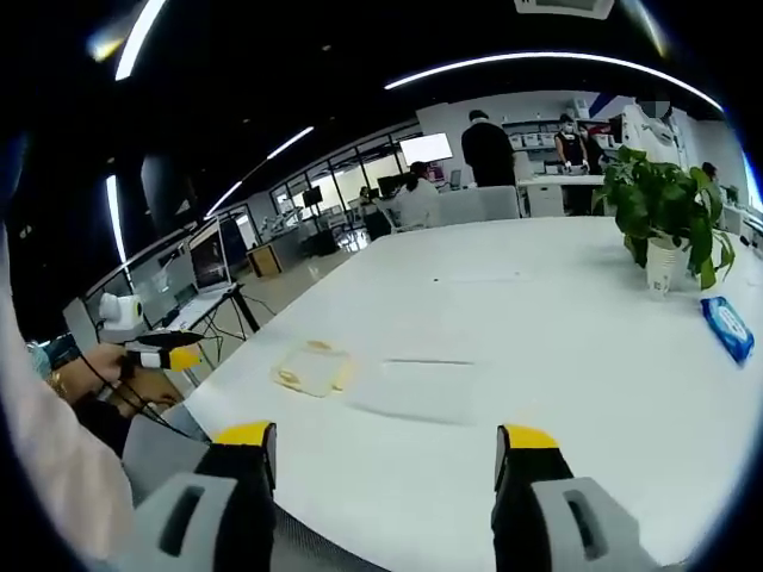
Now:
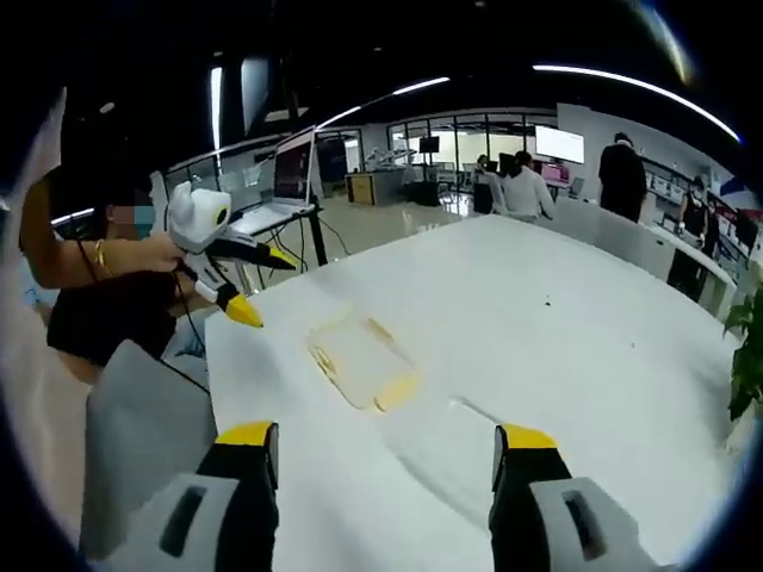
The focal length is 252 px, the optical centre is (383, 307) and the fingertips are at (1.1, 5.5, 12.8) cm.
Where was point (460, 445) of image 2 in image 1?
[403, 384]
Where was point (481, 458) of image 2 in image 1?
[422, 385]
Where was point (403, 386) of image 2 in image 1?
[349, 369]
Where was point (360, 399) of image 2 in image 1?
[322, 390]
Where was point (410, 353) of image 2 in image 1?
[345, 349]
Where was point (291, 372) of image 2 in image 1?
[266, 399]
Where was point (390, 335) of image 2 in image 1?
[327, 346]
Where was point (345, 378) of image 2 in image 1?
[306, 383]
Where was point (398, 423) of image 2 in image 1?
[354, 391]
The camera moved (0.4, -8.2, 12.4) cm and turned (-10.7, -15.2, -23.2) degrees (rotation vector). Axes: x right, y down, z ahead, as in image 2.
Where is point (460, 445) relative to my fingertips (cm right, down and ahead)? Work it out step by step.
Same point in image 1: (403, 384)
Lens distortion: too large to triangulate
Depth by eye ≈ 23.5 cm
Right of the camera ≈ 8.4 cm
Down from the camera ≈ 15.0 cm
From the fingertips = (right, down, depth) - fingertips = (8.4, 15.0, 23.5) - (1.1, 5.5, 12.8) = (7.3, 9.5, 10.7) cm
If I closed now, would that point be between the fingertips? no
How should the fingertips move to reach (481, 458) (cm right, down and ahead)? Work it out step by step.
Same point in image 1: (422, 385)
Lens distortion: too large to triangulate
Depth by eye ≈ 21.8 cm
Right of the camera ≈ 10.3 cm
Down from the camera ≈ 16.0 cm
From the fingertips = (right, down, depth) - fingertips = (10.3, 16.0, 21.8) - (1.1, 5.5, 12.8) = (9.2, 10.5, 9.0) cm
If I closed now, would that point be between the fingertips? no
